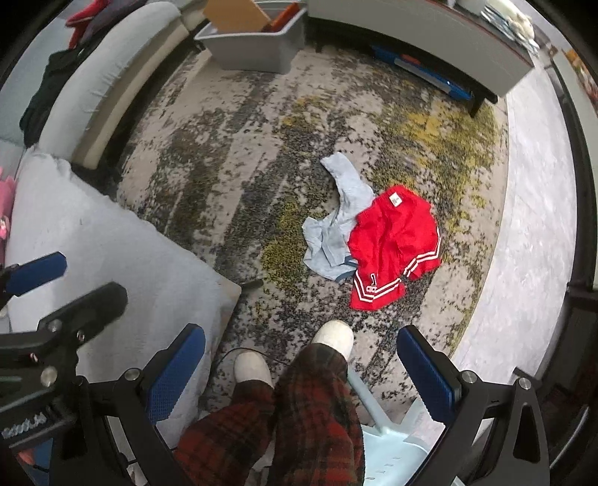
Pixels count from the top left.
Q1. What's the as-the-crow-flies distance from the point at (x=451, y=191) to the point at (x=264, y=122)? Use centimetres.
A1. 61.9 cm

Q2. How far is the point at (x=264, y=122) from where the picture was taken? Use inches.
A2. 24.9 in

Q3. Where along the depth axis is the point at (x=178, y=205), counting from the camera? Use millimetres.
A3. 661 mm

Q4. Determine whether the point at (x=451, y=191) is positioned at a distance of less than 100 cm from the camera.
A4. yes

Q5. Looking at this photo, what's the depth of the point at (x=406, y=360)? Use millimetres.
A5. 98 mm

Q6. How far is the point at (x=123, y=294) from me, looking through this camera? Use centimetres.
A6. 9.2 cm

